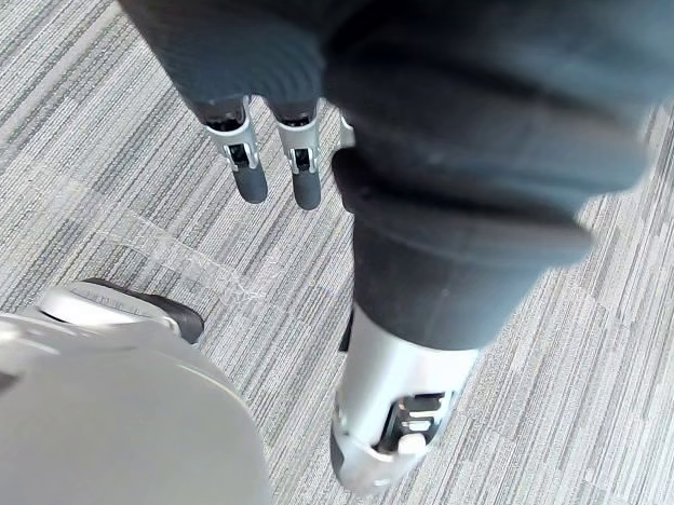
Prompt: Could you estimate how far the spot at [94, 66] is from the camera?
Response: 51.7 cm

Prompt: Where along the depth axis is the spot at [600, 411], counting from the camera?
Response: 89.6 cm

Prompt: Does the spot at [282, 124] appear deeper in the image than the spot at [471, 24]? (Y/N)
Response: Y

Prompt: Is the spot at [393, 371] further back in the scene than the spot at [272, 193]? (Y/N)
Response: N

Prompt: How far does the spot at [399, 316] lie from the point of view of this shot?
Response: 7.2 cm

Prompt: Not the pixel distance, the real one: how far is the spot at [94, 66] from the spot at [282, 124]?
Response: 55.8 cm

